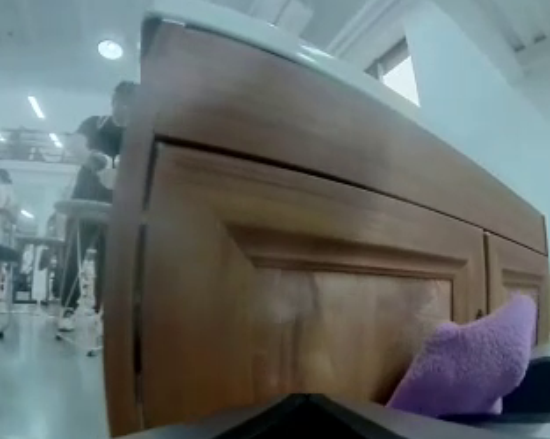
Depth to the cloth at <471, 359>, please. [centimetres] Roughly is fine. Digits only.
10

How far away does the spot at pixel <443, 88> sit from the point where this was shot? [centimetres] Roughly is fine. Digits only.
267

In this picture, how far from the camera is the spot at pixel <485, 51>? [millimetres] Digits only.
1783

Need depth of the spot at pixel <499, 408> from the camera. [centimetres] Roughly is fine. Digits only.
9

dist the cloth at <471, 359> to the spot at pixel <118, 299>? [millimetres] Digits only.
164

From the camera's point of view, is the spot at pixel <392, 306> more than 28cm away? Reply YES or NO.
NO

